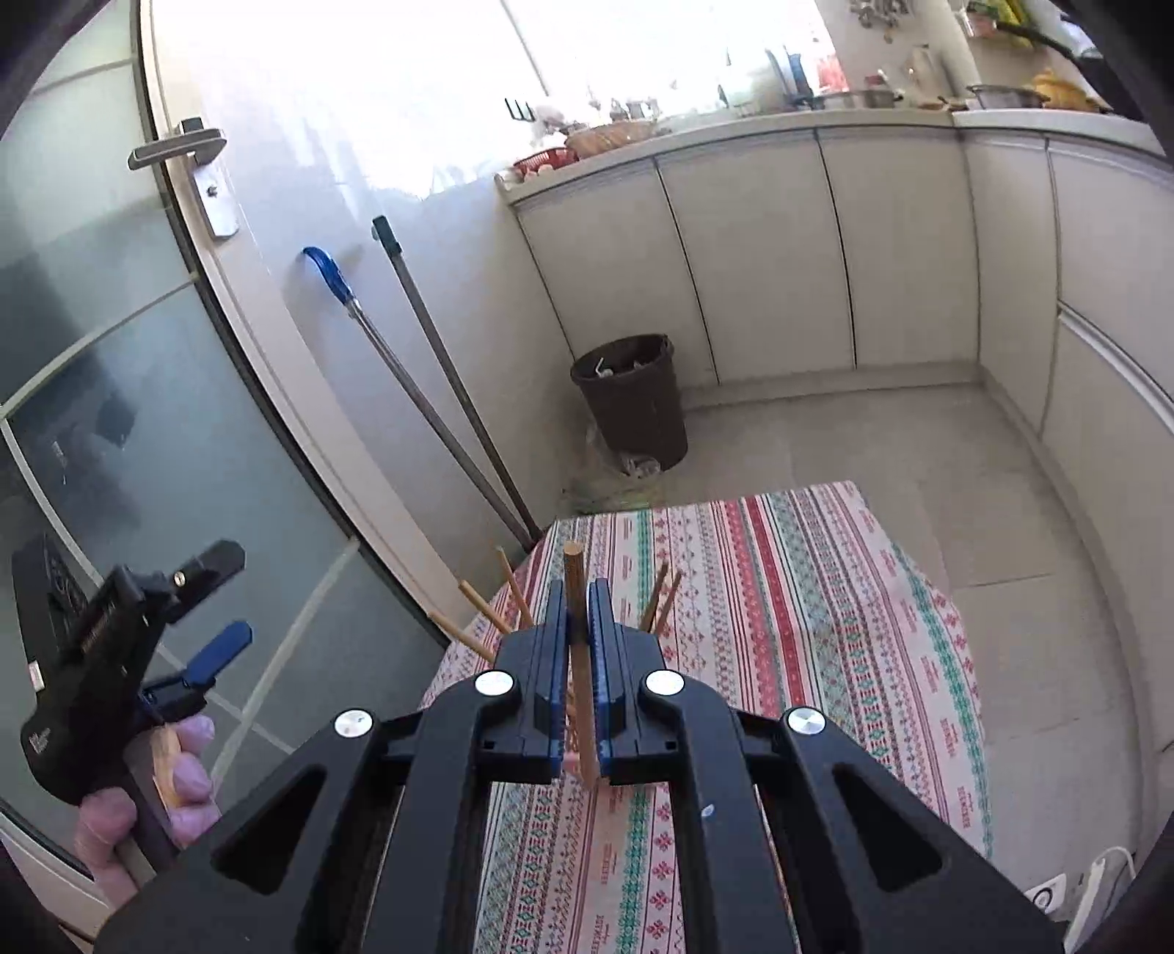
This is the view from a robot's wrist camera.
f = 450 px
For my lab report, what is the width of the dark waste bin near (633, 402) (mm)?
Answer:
around 215 mm
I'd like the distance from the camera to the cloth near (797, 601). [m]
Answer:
around 0.428 m
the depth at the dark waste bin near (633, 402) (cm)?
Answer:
around 101.6 cm
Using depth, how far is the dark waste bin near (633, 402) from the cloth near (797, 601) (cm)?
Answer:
around 67.3 cm
